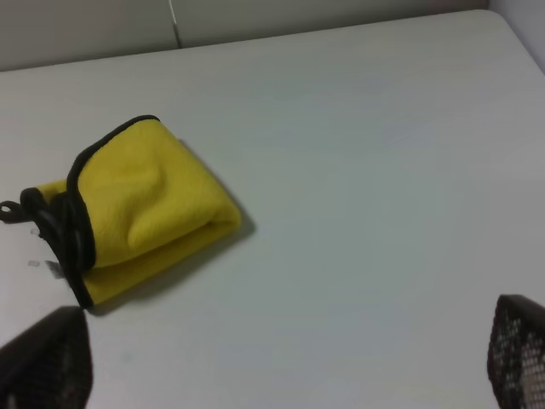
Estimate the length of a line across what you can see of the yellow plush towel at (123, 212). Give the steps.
Physical size ≈ 14.4 cm
Edge pixels: (56, 256), (201, 162)
Size in the image = sqrt((201 - 56)^2 + (256 - 162)^2) = 173 px
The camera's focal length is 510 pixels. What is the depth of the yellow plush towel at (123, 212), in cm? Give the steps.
Depth = focal length * physical size / size in the image = 510 * 14.4 / 173 = 42.5 cm
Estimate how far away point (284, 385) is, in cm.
36.2
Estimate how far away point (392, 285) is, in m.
0.403
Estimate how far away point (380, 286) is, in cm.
40.4
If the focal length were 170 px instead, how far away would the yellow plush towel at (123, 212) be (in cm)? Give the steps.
Depth = focal length * physical size / size in the image = 170 * 14.4 / 173 = 14.2 cm
